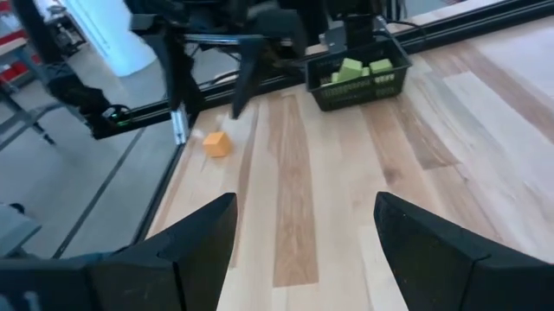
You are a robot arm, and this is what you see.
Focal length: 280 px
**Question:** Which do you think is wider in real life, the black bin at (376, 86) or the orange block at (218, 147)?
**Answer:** The black bin.

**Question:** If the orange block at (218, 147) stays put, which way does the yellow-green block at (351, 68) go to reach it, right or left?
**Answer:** Left.

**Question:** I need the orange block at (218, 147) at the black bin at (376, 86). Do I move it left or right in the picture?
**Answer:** Right.

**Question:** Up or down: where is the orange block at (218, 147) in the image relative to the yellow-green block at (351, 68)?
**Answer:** Down.

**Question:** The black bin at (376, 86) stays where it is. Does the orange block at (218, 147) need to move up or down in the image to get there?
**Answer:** Up.

